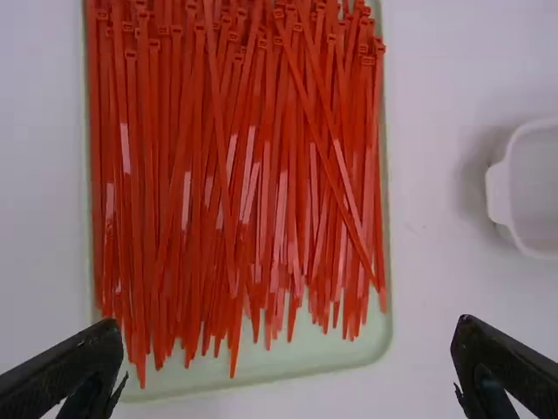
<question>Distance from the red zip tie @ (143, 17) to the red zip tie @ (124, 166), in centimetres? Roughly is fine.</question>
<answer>12 cm</answer>
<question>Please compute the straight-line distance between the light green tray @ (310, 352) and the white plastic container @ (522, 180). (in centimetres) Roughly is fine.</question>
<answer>31 cm</answer>
